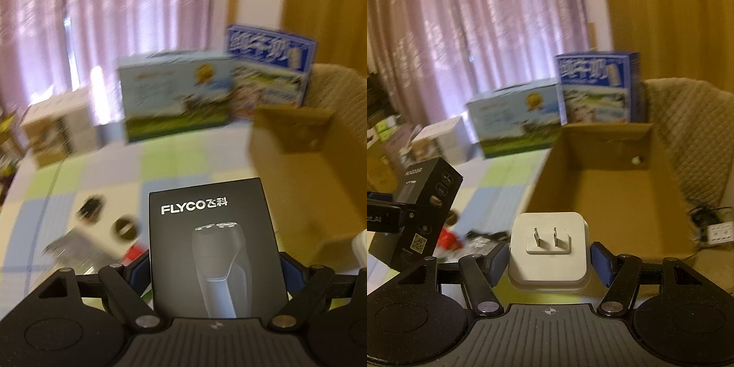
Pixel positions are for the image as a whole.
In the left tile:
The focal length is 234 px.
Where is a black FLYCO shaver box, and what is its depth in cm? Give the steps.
Pixel: (214, 249)
Edge pixels: (150, 264), (277, 248)
Apparent size = √((277 − 150)² + (264 − 248)²) = 128 px
True size ≈ 7.5 cm
Distance = focal length × true size ÷ apparent size = 234 × 7.5 ÷ 128 = 13.7 cm
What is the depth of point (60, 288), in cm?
7.6
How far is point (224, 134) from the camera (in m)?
0.602
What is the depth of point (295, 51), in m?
0.466
